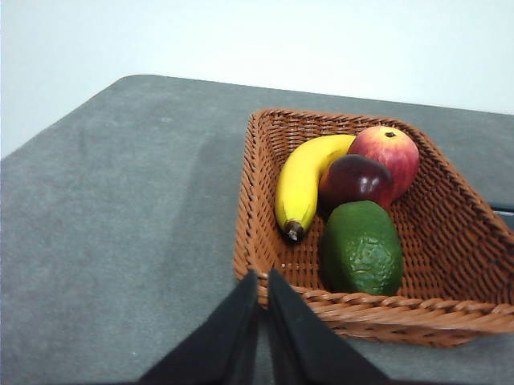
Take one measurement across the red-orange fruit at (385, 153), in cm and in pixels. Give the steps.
Real size ≈ 6.8 cm
Edge pixels: (364, 129), (411, 182)
Size in pixels = √((411 − 364)² + (182 − 129)²) = 71 px
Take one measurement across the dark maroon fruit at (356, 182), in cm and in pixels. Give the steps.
Real size ≈ 6.1 cm
Edge pixels: (319, 189), (391, 176)
Size in pixels = √((391 − 319)² + (189 − 176)²) = 73 px
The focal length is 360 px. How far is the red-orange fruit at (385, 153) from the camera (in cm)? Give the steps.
Depth = focal length × real size / size in pixels = 360 × 6.8 / 71 = 34.5 cm
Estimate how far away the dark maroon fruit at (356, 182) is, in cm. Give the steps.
Depth = focal length × real size / size in pixels = 360 × 6.1 / 73 = 30.1 cm
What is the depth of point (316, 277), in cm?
27.8
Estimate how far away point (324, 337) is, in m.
0.080
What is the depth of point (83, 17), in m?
0.653
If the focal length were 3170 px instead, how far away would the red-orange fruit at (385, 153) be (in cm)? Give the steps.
Depth = focal length × real size / size in pixels = 3170 × 6.8 / 71 = 303.6 cm
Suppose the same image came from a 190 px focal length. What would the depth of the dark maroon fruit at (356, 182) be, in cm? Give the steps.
Depth = focal length × real size / size in pixels = 190 × 6.1 / 73 = 15.9 cm
